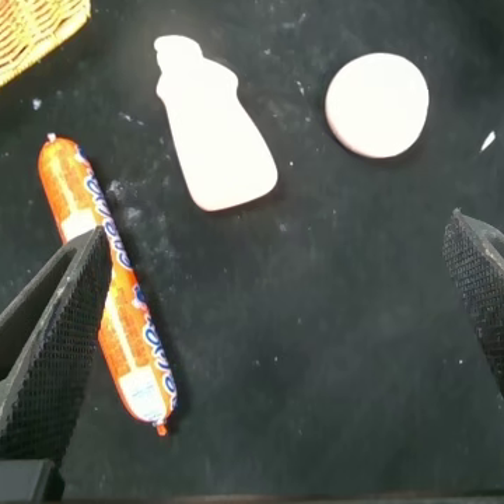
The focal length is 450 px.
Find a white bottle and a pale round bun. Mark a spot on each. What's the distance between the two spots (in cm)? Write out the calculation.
White bottle: pixel (228, 167), depth ≈ 26.6 cm
Pale round bun: pixel (378, 93), depth ≈ 29.3 cm
Gap across the image ≈ 11.0 cm
Depth gap = 29.3 - 26.6 = 2.7 cm
Total distance = sqrt(gap across the image^2 + depth gap^2) = sqrt(11.0^2 + 2.7^2) = 11.3 cm
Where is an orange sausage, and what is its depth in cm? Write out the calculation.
Position in the image: (129, 335)
Opposite edges: (52, 135), (164, 434)
Size in the image = sqrt((164 - 52)^2 + (434 - 135)^2) = 319 px
Physical size ≈ 17.6 cm
Depth = focal length * physical size / size in the image = 450 * 17.6 / 319 = 24.8 cm
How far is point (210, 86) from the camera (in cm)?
28.1
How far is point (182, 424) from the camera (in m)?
0.244
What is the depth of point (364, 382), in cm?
26.8
